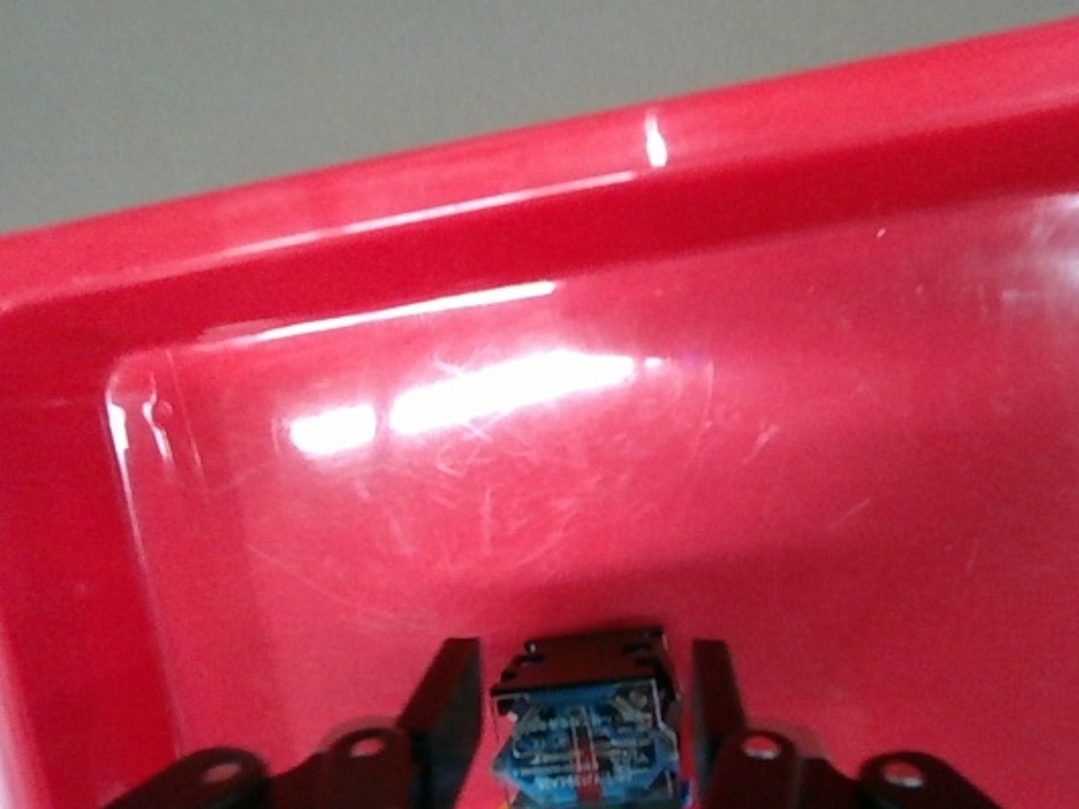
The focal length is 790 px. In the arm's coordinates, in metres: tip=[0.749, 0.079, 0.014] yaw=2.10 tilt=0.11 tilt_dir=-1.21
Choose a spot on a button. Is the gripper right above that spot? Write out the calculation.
Button: pixel (589, 743)
Going straight down, the gripper lands at: (583, 713)
Error right in the picture ≈ 0.004 m
Error up in the picture ≈ 0.000 m
Picture right, in the arm's axes = (cos(yaw), sin(yaw)) = (cos(2.10), sin(2.10)) = (-0.505, 0.863)
Picture up, in the arm's axes = (-sin(yaw), cos(yaw)) = (-0.863, -0.505)
Move = error right * picture right + error up * picture up = 0.004 * (-0.505, 0.863) + 0.000 * (-0.863, -0.505) = (-0.002, 0.003) m
Goal = tip + move = (0.749, 0.079) + (-0.002, 0.003) = (0.747, 0.082) m
Length of the move = sqrt((-0.002)^2 + 0.003^2) = 0.004 m
Lined up (within 0.02 m)? 0.004 < 0.02, so yes
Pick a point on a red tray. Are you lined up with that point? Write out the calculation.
Red tray: pixel (789, 430)
Going straight down, the gripper lands at: (583, 713)
Error right in the picture ≈ 0.044 m
Error up in the picture ≈ 0.058 m
Picture right, in the arm's axes = (cos(yaw), sin(yaw)) = (cos(2.10), sin(2.10)) = (-0.505, 0.863)
Picture up, in the arm's axes = (-sin(yaw), cos(yaw)) = (-0.863, -0.505)
Move = error right * picture right + error up * picture up = 0.044 * (-0.505, 0.863) + 0.058 * (-0.863, -0.505) = (-0.072, 0.009) m
Goal = tip + move = (0.749, 0.079) + (-0.072, 0.009) = (0.677, 0.088) m
Length of the move = sqrt((-0.072)^2 + 0.009^2) = 0.073 m
Lined up (within 0.02 m)? 0.073 >= 0.02, so no
